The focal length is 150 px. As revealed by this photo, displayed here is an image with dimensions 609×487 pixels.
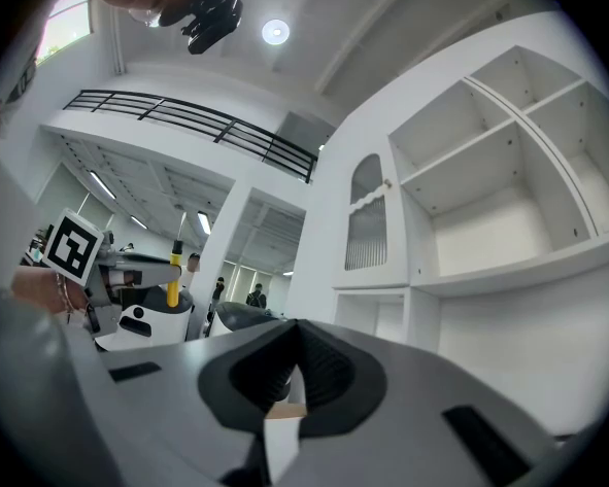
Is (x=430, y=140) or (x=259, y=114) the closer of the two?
(x=430, y=140)

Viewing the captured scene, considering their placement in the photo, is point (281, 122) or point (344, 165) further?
point (281, 122)

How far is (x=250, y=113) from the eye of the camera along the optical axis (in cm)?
255.7

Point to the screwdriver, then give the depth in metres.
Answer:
(174,286), 0.201 metres

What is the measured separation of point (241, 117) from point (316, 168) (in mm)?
1898

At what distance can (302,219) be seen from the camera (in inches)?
90.67

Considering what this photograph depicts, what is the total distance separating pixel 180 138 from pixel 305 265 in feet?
7.451

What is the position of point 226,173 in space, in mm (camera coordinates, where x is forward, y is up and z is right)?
(1670, 858, -955)

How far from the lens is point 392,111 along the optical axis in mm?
944

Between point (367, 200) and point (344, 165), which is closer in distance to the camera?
point (367, 200)

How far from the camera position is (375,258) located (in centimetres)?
43.5

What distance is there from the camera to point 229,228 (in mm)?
1556

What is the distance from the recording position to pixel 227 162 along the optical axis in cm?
170.7

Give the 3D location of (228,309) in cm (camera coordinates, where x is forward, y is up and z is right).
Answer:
(83.4, -39.9, -45.7)

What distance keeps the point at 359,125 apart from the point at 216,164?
1772mm

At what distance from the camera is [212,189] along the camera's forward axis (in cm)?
234.9

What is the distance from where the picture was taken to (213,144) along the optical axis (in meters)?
1.661

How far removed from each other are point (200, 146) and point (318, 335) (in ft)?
7.842
